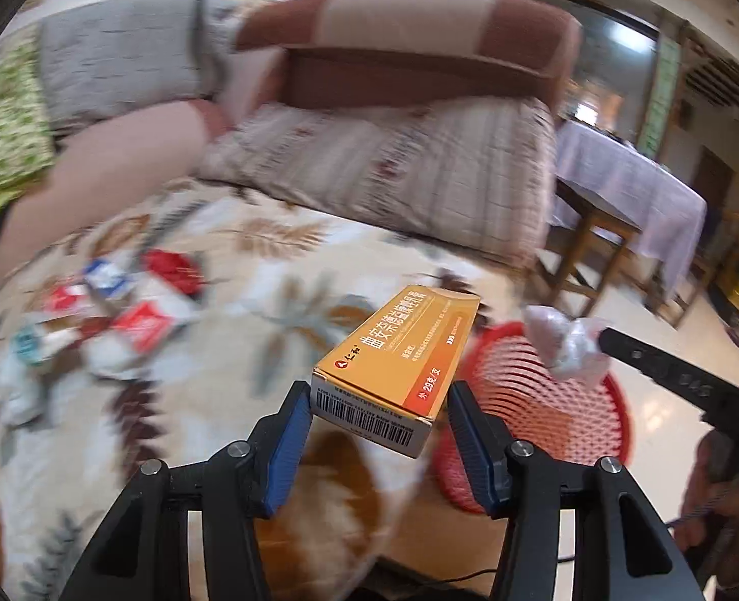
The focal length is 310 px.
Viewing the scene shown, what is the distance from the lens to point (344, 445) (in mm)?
215

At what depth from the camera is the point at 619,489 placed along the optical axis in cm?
4.6

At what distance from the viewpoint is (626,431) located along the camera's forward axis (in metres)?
0.22

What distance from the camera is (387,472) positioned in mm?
209

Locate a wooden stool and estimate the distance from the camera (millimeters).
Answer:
(569,253), 906 millimeters

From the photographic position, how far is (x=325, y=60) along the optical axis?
633mm

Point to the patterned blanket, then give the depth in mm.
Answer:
(282,273), 362 mm

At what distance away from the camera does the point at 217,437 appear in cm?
19.6

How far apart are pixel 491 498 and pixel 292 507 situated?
0.539 feet

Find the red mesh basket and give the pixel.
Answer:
(551, 401)

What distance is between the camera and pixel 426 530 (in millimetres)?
289

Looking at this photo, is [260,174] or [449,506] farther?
[260,174]

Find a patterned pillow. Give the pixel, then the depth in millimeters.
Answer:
[409, 172], 482 millimeters

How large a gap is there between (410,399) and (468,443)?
0.077 ft

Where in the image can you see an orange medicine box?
(401, 360)

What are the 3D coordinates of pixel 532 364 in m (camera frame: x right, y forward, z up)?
(0.187, 0.319, -0.073)

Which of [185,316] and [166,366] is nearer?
[166,366]

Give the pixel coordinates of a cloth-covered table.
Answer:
[637, 182]

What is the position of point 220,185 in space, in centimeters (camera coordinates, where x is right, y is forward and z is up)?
(-32.1, 58.4, 24.7)

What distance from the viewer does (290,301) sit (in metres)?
0.33

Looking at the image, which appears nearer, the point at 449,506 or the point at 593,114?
the point at 449,506

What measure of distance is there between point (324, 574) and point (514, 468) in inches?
6.78

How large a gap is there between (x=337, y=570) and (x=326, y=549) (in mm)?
18
